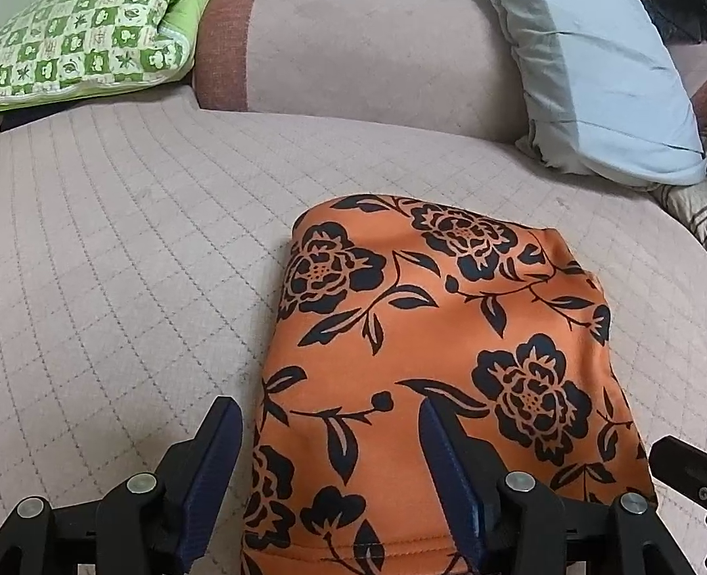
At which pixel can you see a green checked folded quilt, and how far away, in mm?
[81,28], 404 mm

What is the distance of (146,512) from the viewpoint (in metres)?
0.064

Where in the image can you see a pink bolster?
(357, 48)

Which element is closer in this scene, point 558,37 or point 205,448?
point 205,448

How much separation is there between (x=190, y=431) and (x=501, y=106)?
0.605 m

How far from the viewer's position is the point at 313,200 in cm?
39.5

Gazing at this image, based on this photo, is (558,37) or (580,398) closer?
(580,398)

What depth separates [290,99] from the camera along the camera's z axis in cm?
55.7

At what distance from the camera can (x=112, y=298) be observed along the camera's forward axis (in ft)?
0.916

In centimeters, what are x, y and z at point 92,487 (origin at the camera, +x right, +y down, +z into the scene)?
(-15.3, 12.0, 18.2)

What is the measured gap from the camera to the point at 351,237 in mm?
258

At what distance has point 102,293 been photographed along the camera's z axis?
0.280 metres

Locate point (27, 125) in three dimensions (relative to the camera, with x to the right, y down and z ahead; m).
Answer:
(-0.508, -0.261, 0.446)

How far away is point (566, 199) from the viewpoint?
1.565 feet

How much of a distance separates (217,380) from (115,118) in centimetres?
45.5

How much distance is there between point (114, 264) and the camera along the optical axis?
302mm

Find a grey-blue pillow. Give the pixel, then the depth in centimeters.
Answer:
(587,48), 42.4 centimeters

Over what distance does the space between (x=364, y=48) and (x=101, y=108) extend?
16.01 inches

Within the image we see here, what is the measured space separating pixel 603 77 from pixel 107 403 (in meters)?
0.666

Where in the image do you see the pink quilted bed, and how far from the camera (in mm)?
(62, 311), 262 mm
